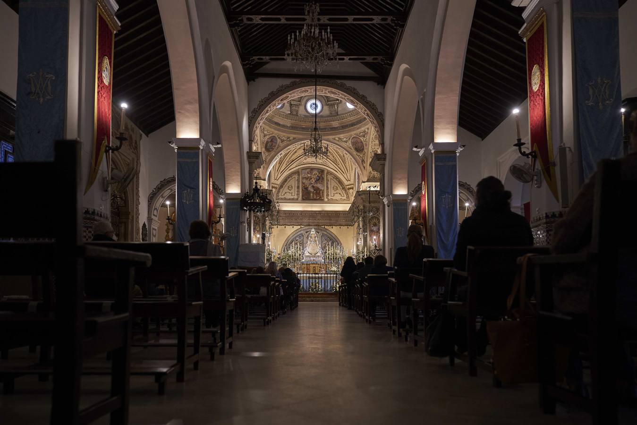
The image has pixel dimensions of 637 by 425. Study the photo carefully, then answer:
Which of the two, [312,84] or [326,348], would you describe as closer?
[326,348]

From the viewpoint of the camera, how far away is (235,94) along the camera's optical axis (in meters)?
13.6

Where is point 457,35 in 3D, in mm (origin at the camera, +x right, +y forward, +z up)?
(2329, 9562, 2967)

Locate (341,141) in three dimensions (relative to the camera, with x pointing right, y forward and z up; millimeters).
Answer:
(897, 22562, 2813)

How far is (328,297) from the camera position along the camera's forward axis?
1942 centimetres

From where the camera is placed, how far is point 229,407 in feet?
7.94

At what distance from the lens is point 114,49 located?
10688mm

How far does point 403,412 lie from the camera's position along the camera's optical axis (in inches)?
91.6

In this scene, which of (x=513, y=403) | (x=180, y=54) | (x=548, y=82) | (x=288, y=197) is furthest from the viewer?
(x=288, y=197)

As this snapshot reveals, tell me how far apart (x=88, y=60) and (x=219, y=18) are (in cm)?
661

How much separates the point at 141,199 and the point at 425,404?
45.0 ft

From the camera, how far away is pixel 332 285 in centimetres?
2117

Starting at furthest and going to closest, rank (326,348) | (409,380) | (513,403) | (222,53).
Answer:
(222,53) → (326,348) → (409,380) → (513,403)

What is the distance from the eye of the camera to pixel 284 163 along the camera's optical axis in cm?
2909

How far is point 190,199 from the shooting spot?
31.1ft

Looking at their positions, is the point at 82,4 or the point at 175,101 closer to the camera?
the point at 82,4

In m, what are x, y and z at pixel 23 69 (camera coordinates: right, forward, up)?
(-2.64, 5.10, 1.28)

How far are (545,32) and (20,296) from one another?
5.38 metres

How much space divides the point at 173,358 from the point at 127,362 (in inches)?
83.5

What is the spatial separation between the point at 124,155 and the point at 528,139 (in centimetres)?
967

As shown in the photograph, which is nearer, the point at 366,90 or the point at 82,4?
the point at 82,4

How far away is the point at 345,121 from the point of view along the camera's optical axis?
2219 centimetres

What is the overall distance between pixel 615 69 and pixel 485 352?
2838 mm
